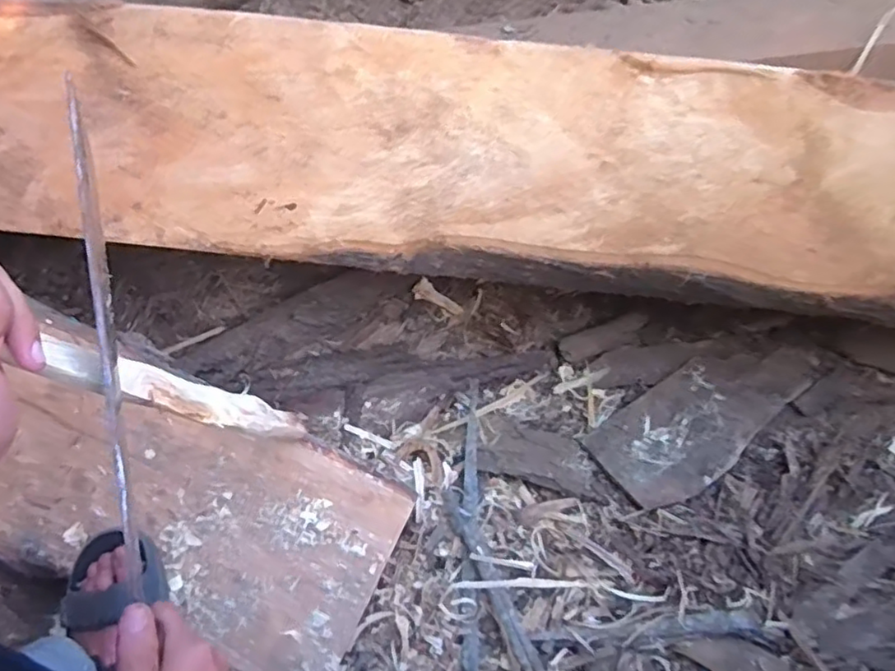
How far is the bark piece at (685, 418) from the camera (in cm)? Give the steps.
Edges: (614, 483), (799, 348)
True size ≈ 33.1 cm
Apparent size = sqrt((799 - 614)^2 + (483 - 348)^2) = 229 px
Focal length ≈ 640 px
Distance from the camera = focal length * true size / apparent size = 640 * 33.1 / 229 = 92.5 cm
